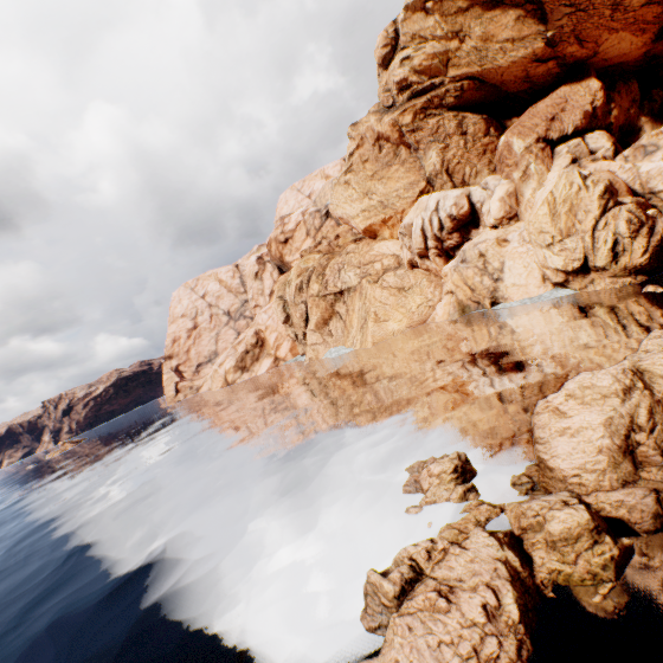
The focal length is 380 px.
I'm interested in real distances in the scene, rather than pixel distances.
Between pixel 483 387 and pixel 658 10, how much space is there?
33035mm

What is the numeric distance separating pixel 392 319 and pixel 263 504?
33173 mm

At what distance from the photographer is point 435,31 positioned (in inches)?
1523

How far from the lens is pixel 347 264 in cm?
5659

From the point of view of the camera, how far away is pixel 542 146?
33324 mm

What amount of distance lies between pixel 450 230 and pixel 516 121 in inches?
491

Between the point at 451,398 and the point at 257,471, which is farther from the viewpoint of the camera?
the point at 257,471

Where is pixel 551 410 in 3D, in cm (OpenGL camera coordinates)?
(561, -202, -953)

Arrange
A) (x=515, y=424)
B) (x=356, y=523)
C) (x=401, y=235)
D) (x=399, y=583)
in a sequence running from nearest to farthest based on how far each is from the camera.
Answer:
(x=399, y=583), (x=356, y=523), (x=515, y=424), (x=401, y=235)

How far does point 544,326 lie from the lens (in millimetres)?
23657

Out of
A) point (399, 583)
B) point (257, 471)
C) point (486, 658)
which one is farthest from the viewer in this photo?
point (257, 471)

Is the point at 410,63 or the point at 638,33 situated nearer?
the point at 638,33

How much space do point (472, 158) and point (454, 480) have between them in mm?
43157

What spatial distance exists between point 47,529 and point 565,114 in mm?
53398

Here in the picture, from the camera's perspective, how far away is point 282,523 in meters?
13.9

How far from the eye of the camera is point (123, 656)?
10.4m

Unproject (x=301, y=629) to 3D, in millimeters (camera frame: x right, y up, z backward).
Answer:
(-716, -7082, -8740)

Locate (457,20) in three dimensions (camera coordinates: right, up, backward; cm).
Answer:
(1191, 2923, -3674)

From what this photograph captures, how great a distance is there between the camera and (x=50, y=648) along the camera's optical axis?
12.4 metres

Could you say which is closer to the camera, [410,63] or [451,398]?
[451,398]

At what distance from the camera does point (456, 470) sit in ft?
37.4

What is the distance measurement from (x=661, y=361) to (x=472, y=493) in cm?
571

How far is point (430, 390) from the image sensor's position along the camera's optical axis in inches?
829
